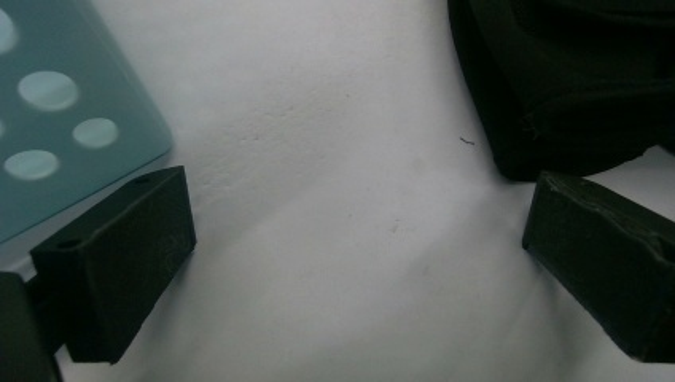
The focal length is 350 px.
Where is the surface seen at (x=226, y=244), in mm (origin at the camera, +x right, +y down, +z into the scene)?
(-29, 14, 92)

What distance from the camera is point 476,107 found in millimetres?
114

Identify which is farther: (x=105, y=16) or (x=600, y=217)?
(x=105, y=16)

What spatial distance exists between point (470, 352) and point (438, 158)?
5.5 cm

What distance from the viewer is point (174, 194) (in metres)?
0.077

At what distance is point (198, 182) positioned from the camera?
10.1 centimetres

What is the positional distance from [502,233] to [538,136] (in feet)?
0.091

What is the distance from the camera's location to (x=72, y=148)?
0.085 metres

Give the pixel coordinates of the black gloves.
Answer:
(573,80)

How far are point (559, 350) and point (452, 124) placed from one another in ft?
0.227

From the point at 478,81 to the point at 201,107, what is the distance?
92mm

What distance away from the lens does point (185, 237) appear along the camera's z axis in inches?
3.20

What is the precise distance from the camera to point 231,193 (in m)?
0.099

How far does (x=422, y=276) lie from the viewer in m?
0.090

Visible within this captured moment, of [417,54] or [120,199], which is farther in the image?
[417,54]

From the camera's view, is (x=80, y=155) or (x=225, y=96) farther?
(x=225, y=96)

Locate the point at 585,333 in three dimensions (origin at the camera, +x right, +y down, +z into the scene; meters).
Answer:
(0.062, 0.036, 0.085)

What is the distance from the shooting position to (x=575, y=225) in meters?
0.069

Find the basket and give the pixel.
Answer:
(64, 112)
